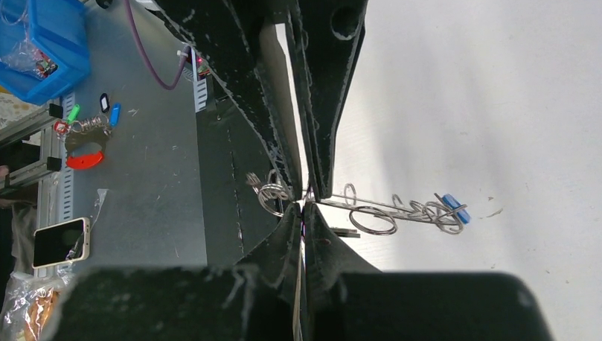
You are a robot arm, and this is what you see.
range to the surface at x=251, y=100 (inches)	4.1
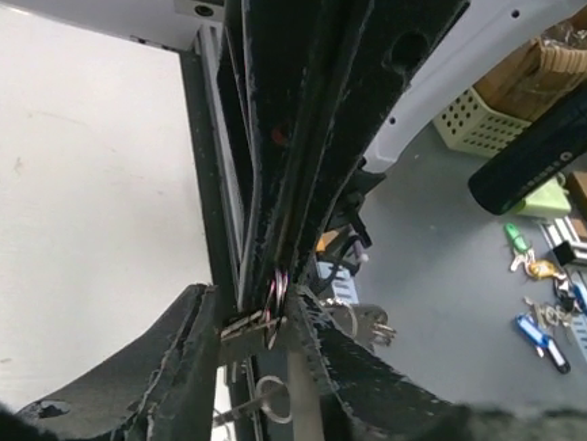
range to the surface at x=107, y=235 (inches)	19.4
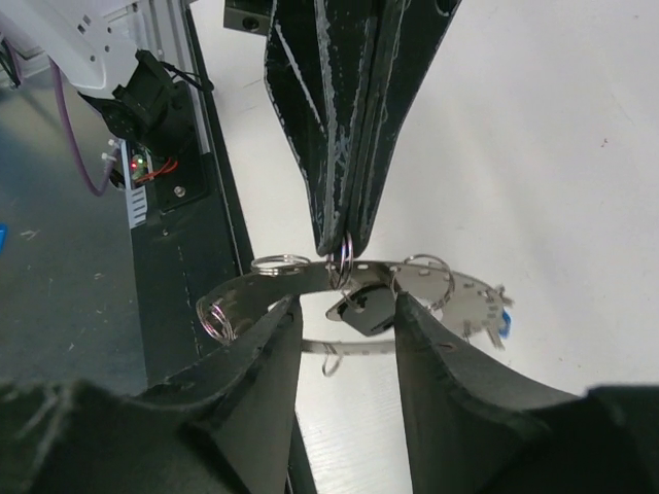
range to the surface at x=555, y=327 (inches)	16.3
